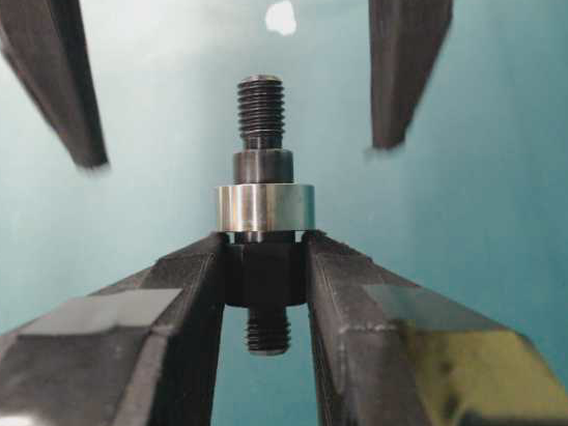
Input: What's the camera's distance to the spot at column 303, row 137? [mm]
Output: About 247mm
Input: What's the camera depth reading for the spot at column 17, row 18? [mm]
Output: About 96mm
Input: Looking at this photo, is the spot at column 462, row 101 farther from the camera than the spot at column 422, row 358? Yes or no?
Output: Yes
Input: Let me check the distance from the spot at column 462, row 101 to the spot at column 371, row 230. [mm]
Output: About 60mm
